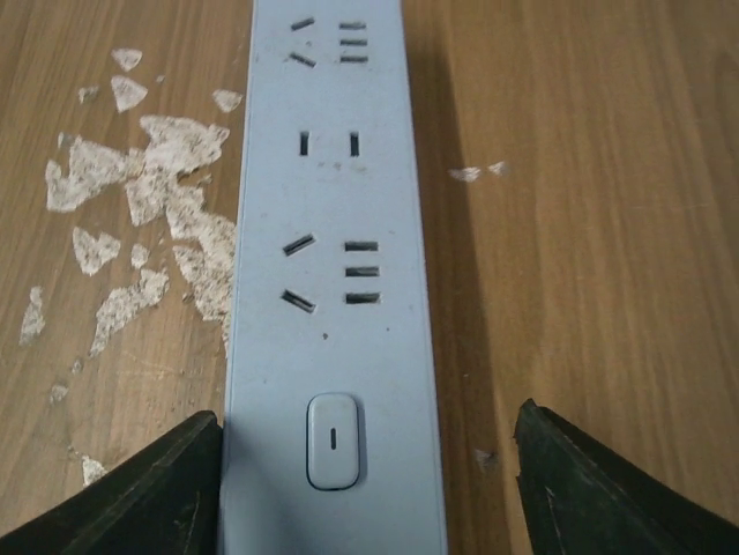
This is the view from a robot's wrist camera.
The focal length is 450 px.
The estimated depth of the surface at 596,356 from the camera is 121 mm.
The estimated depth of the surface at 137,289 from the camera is 136 mm.
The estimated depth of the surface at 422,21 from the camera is 167 mm.
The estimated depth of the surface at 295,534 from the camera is 82 mm.
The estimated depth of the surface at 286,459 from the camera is 88 mm.
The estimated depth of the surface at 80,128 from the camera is 159 mm.
